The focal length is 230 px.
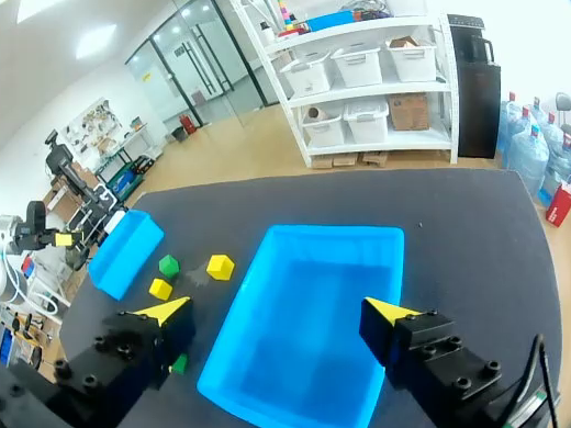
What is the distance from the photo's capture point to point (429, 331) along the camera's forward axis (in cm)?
6.0

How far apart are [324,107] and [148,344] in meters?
1.569

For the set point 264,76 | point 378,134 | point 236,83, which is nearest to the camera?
point 378,134

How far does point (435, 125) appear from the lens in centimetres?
129.5

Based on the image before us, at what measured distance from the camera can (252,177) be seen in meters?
2.004

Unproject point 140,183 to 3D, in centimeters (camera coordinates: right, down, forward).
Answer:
(-249.7, -53.7, 341.4)

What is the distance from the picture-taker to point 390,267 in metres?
0.266

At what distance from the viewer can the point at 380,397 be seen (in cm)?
17.0

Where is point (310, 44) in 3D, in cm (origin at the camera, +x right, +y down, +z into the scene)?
(18.3, -127.4, 139.3)

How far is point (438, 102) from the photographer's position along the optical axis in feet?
4.180

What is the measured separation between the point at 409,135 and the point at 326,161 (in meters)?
0.638

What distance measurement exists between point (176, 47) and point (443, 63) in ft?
12.812

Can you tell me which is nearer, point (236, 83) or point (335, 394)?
point (335, 394)

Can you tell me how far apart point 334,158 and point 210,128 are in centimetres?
280.6

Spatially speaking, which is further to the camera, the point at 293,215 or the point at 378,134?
the point at 378,134

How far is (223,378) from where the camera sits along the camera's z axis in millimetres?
203

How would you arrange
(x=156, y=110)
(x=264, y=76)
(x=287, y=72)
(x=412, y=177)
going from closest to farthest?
(x=412, y=177) < (x=287, y=72) < (x=264, y=76) < (x=156, y=110)

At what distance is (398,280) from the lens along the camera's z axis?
0.197 metres

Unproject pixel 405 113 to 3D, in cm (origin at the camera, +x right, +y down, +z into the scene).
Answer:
(78.3, -66.4, 127.1)

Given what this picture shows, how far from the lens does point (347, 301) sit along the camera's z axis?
269mm

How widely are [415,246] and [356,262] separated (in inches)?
3.61

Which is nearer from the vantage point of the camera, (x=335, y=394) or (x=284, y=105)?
(x=335, y=394)

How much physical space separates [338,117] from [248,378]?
1477 mm
